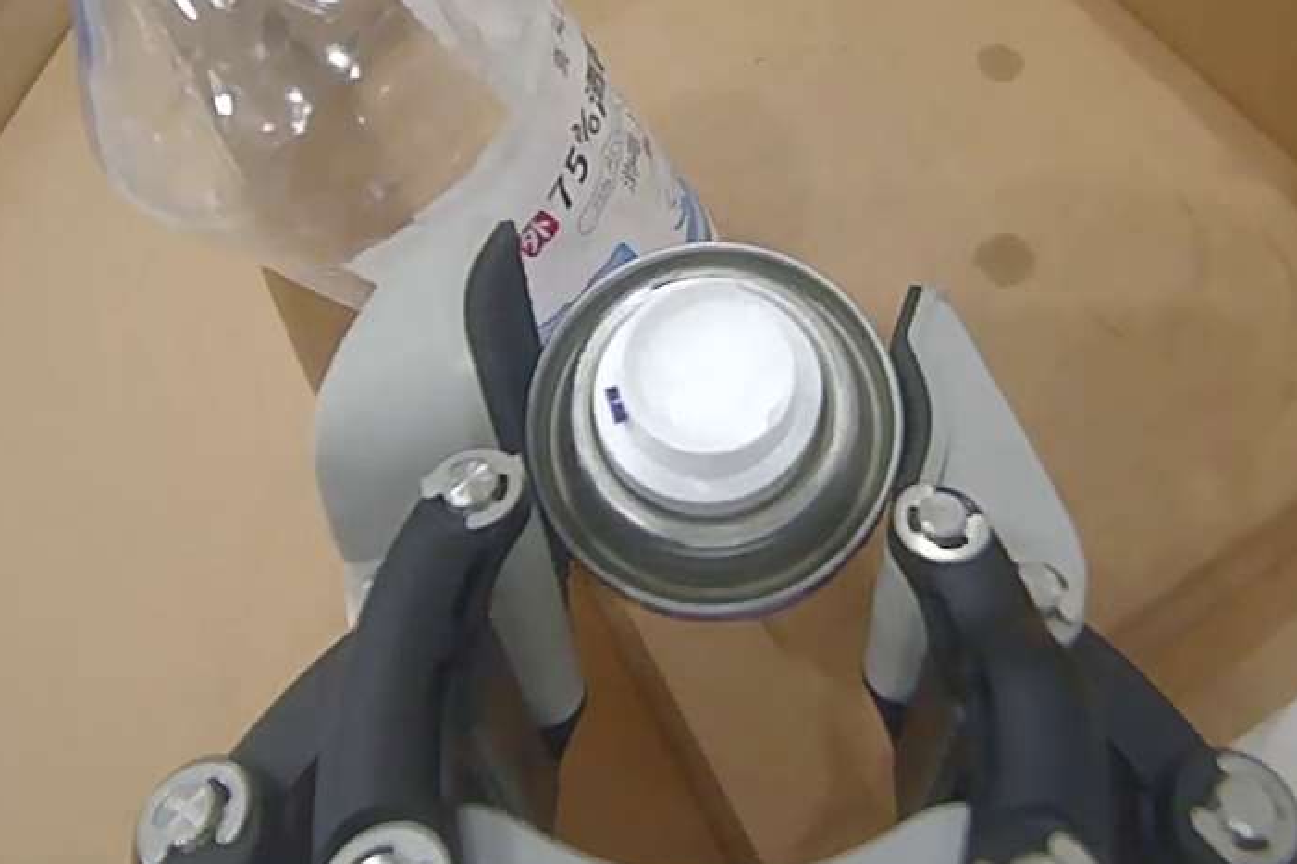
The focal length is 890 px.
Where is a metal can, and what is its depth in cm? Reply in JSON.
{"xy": [716, 407], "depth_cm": 10.6}
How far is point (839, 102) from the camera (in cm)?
24.8
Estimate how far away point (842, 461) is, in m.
0.107
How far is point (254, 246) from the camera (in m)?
0.128
